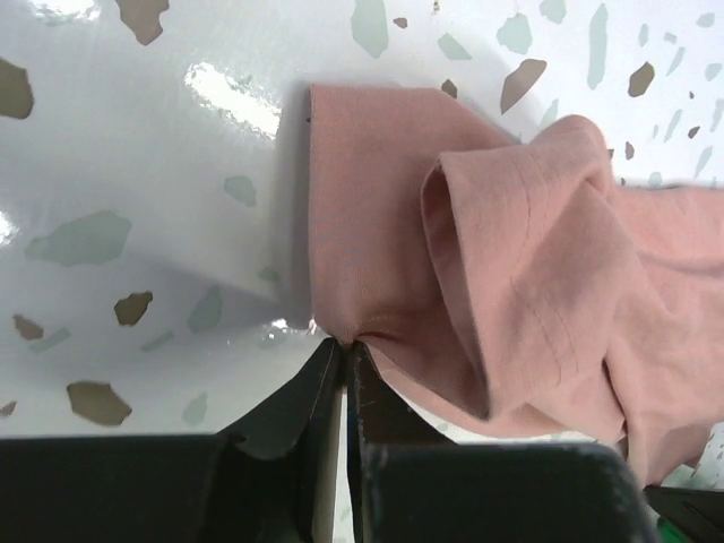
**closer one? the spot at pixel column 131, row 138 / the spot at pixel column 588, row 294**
the spot at pixel column 131, row 138

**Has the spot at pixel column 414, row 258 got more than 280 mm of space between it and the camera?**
no

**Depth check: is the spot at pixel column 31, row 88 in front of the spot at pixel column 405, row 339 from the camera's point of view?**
yes

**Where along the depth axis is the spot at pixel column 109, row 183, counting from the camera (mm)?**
approximately 115 mm

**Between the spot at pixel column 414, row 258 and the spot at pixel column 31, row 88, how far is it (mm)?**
approximately 117 mm

